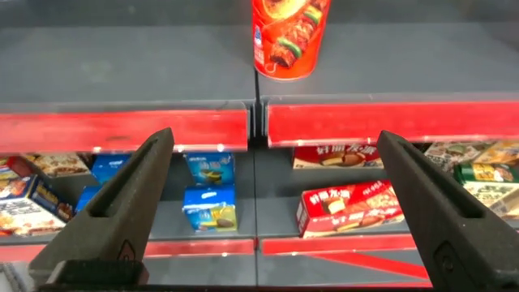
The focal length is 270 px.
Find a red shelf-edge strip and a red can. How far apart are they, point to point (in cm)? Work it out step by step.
Red shelf-edge strip: pixel (208, 129), depth ≈ 25.7 cm
Red can: pixel (289, 20), depth ≈ 22.1 cm
Difference across the image ≈ 11.6 cm
Depth difference = 25.7 − 22.1 = 3.6 cm
Distance = √(difference across the image² + depth difference²) = √(11.6² + 3.6²) = 12.1 cm
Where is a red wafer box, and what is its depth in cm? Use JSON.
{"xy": [337, 209], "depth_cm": 50.2}
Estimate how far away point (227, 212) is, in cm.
50.8
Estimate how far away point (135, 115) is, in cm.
24.9
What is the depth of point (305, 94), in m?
0.255
